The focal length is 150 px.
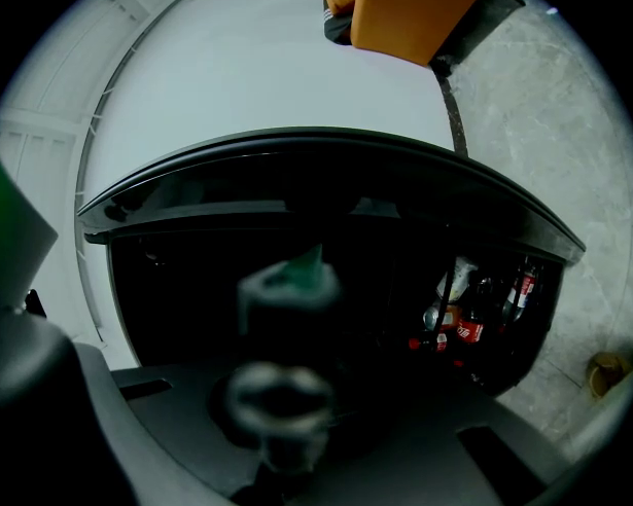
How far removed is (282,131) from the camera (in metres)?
0.069

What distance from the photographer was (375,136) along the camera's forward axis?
6.8cm

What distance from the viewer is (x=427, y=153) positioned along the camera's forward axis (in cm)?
7.0

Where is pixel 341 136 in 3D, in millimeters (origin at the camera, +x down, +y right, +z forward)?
(-59, 13, 68)

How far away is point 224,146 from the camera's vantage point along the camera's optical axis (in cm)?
7.9

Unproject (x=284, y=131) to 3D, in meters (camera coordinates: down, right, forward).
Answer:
(-0.064, -0.016, 0.069)

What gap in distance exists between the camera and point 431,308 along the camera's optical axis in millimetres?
338

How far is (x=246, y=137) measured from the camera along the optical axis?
6.9cm

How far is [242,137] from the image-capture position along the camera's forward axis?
0.070 m

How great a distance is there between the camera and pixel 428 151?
0.068 meters

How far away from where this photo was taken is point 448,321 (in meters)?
0.295
